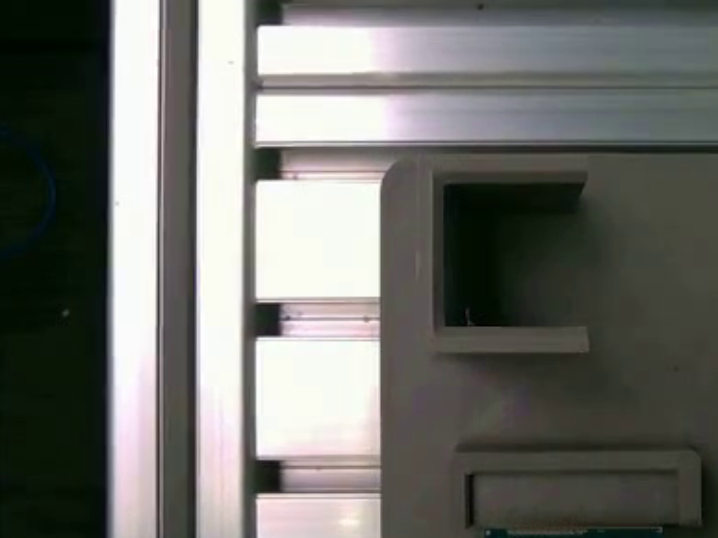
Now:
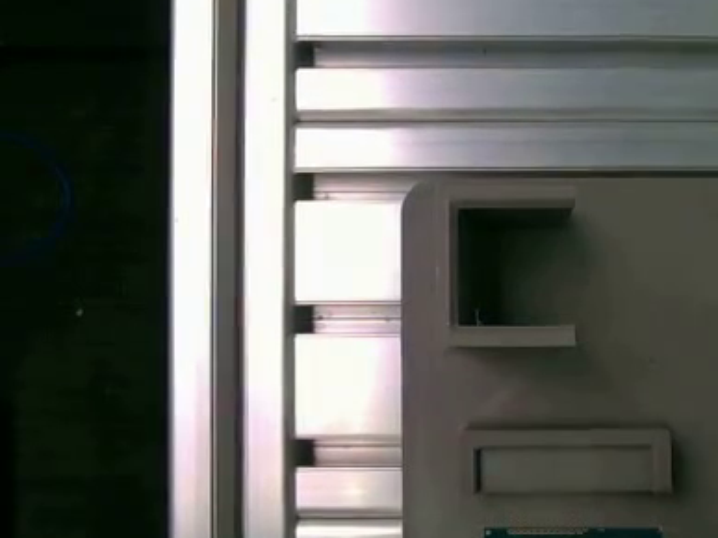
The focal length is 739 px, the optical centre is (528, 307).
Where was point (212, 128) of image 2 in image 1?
[159, 96]
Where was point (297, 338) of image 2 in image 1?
[259, 341]
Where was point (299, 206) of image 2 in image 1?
[262, 187]
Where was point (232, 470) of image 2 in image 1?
[183, 496]
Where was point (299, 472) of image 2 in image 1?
[261, 499]
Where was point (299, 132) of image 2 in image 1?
[261, 100]
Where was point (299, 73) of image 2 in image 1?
[261, 31]
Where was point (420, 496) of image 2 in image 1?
[402, 528]
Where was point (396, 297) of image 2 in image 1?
[375, 294]
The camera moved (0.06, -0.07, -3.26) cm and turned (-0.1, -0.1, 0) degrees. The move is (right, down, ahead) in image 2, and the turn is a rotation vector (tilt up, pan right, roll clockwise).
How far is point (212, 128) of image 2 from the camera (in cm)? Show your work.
In image 1: (159, 96)
Lens distortion: small
With the camera's turn undone = (159, 96) rotated by (0.1, 0.1, 0) degrees = (160, 95)
Parallax in x = 160 - 212 = -52 px
Pixels from centre = 160 - 528 = -368 px
Depth = (focal length · move right - pixels from centre · move ahead) / parallax = (739 · 0.06 - (-368) · (-3.26)) / (-52) = (44.34 - 1199.68) / (-52) = -1155.34 / (-52) = 22.2 cm
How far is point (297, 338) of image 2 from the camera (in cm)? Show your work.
In image 1: (259, 341)
Lens distortion: small
With the camera's turn undone = (259, 341) rotated by (0.1, 0.1, 0) degrees = (260, 340)
Parallax in x = 260 - 297 = -37 px
Pixels from centre = 260 - 528 = -268 px
Depth = (focal length · move right - pixels from centre · move ahead) / parallax = (739 · 0.06 - (-268) · (-3.26)) / (-37) = (44.34 - 873.68) / (-37) = -829.34 / (-37) = 22.4 cm
